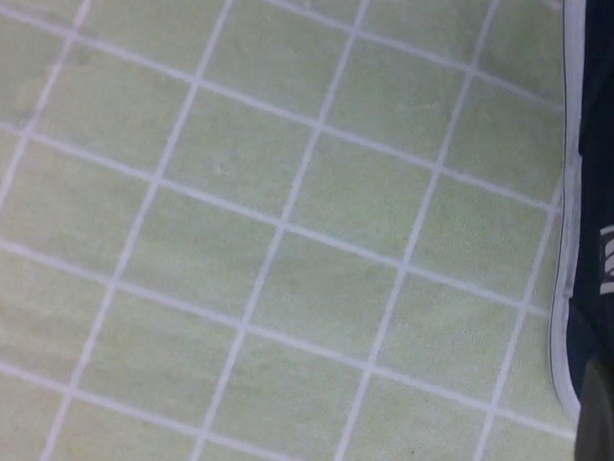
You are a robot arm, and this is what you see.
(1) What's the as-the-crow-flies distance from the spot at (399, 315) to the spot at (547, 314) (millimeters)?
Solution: 58 mm
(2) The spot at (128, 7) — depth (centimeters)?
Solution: 30 cm
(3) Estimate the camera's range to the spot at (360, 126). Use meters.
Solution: 0.29 m
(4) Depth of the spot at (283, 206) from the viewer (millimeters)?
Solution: 284 mm
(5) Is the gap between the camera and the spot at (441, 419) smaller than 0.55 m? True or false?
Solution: True
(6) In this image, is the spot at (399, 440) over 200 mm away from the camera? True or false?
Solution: True
